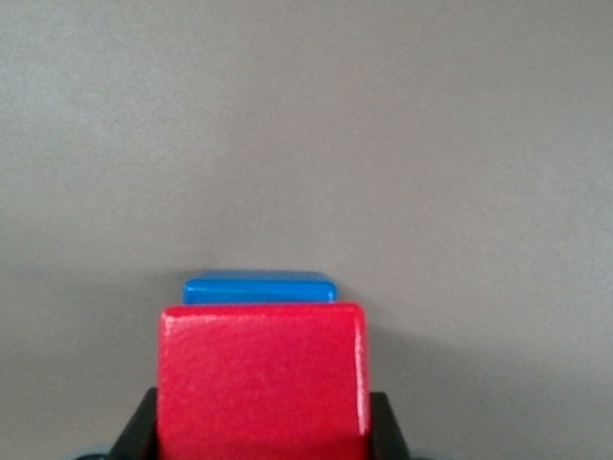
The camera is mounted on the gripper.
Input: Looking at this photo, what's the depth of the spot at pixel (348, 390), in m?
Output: approximately 0.143 m
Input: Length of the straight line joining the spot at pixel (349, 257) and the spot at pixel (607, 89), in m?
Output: approximately 0.131 m
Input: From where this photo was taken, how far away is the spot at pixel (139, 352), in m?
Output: approximately 0.224 m
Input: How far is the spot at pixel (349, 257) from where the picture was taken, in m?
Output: approximately 0.229 m
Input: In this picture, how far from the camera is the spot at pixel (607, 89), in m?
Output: approximately 0.235 m
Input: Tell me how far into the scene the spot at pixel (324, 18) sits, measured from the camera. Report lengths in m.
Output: approximately 0.228 m
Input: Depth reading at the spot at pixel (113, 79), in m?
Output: approximately 0.224 m
